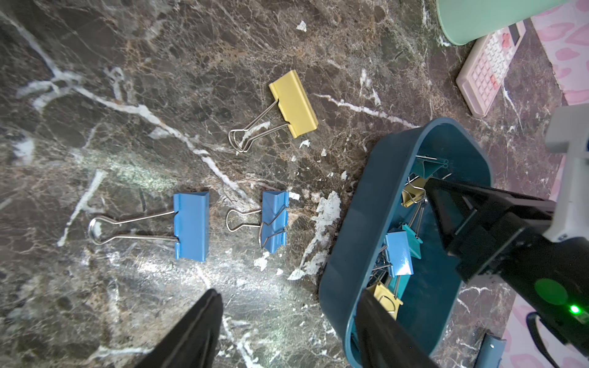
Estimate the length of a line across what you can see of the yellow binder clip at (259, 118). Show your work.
Actual size: about 7.4 cm
Opposite edges: (228, 132), (307, 98)
Apparent size = sqrt((307 - 228)^2 + (132 - 98)^2) = 86 px
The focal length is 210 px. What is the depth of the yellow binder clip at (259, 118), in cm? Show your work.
Distance = focal length * actual size / apparent size = 210 * 7.4 / 86 = 18.1 cm
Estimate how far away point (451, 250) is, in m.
0.19
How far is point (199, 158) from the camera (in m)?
0.17
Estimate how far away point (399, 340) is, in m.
0.07
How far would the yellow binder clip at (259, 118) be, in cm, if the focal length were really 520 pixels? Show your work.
Distance = focal length * actual size / apparent size = 520 * 7.4 / 86 = 44.7 cm
